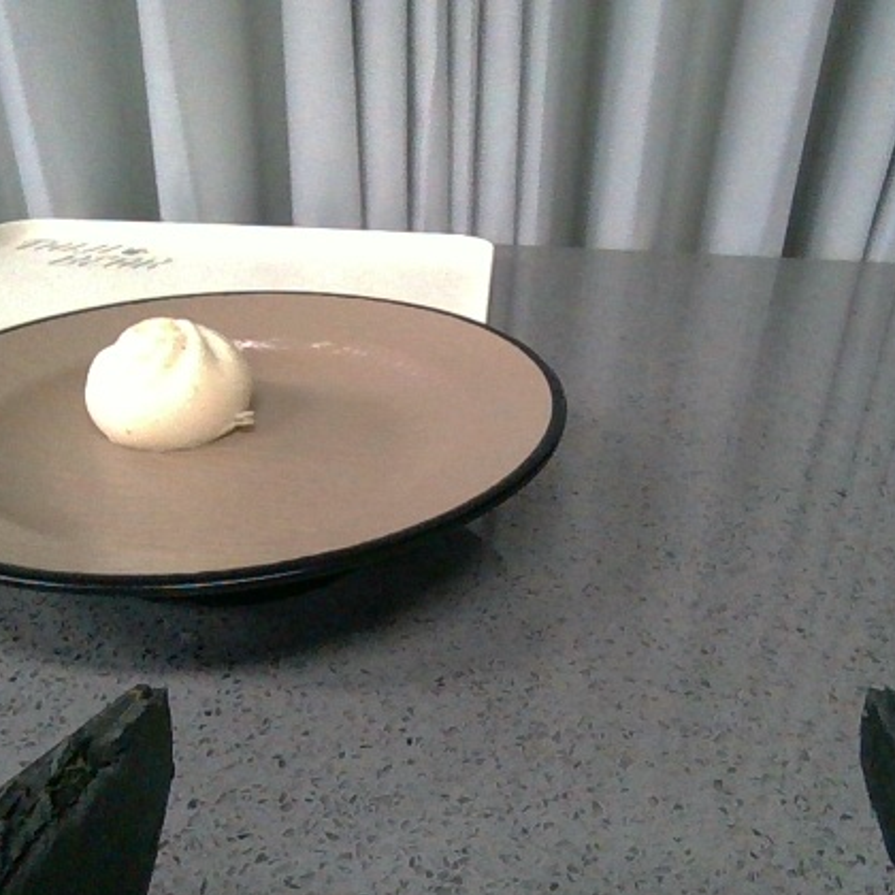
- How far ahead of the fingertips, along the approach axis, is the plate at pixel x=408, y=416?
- 225 millimetres
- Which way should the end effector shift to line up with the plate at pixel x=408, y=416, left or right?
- left
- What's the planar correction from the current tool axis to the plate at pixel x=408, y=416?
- left: 17 millimetres, then down: 58 millimetres
